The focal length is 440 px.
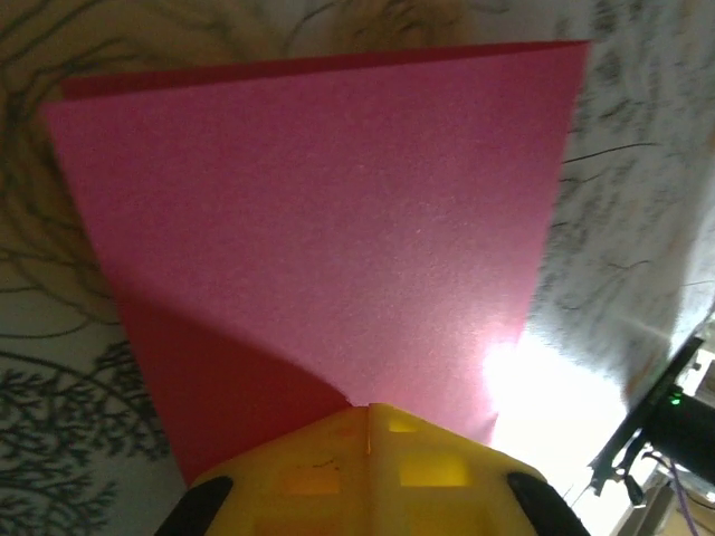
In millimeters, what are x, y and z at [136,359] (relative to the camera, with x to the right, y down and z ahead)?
(-29, 12, 57)

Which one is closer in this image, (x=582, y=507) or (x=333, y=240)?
(x=333, y=240)

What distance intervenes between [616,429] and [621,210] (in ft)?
0.908

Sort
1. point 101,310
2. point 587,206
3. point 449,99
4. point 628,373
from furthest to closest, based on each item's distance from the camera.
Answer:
point 628,373, point 587,206, point 449,99, point 101,310

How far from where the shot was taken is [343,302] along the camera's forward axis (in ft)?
0.258

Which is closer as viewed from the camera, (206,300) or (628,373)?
(206,300)

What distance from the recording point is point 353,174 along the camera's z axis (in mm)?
67

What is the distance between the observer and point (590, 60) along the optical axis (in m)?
0.107

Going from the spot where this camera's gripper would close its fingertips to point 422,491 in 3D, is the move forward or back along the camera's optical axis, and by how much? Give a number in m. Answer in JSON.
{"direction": "back", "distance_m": 0.034}

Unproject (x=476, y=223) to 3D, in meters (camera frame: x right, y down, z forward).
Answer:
(0.025, -0.010, 0.096)

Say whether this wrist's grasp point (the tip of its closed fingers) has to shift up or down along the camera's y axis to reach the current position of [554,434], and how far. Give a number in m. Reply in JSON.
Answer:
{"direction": "down", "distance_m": 0.053}

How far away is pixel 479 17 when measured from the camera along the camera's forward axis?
0.252 feet

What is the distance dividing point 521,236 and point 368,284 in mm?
52

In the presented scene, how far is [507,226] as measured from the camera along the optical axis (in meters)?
0.106

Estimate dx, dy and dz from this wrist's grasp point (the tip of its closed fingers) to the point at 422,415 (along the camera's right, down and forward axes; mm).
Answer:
(15, 6, 25)

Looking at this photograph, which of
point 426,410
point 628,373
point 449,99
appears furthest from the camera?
point 628,373

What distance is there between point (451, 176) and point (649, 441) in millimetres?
446

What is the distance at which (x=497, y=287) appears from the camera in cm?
11.6

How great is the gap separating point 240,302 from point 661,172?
186mm

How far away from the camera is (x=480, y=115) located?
3.22 inches

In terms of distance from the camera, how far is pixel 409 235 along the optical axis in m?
0.083

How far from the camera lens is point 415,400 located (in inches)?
4.39

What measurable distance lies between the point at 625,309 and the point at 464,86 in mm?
196

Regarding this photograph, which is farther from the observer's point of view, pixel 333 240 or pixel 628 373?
pixel 628 373

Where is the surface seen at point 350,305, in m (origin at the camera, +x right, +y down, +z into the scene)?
(-0.002, 0.007, 0.080)

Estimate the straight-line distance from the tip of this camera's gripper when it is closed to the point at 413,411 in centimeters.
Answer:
2.3
